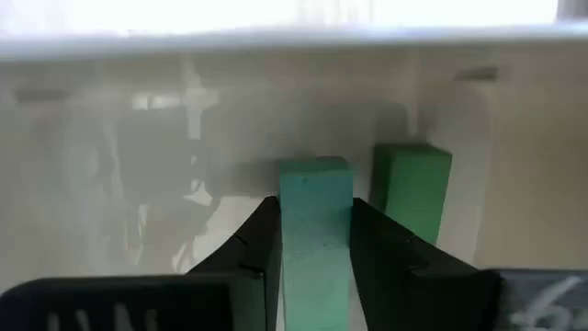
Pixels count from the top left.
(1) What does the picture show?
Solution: A black gripper's two fingers are around a teal-green block, with a darker green block beside it on a pale, shiny surface.
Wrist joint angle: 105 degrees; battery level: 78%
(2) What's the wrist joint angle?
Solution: 105 degrees
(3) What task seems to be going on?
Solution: Picking up or placing a block.
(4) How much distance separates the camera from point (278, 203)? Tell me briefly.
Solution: About 10.0 centimeters from the camera.
